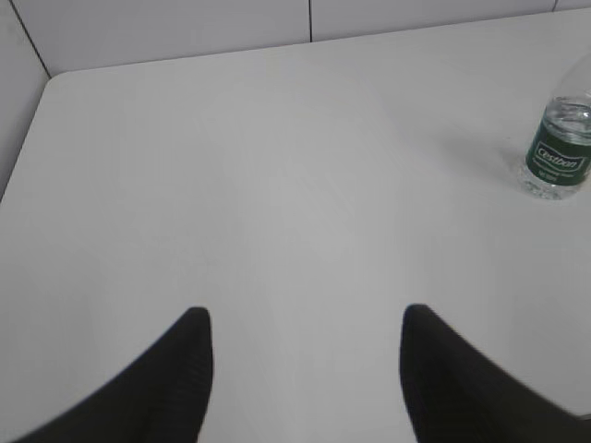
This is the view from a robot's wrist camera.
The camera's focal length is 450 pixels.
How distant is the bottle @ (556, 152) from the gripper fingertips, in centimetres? 39.4 cm.
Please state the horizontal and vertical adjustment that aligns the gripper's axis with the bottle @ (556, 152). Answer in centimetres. 23.6 cm right / 2.9 cm down.
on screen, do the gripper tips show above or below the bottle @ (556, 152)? Below.
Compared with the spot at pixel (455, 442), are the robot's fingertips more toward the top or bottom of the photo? Top.
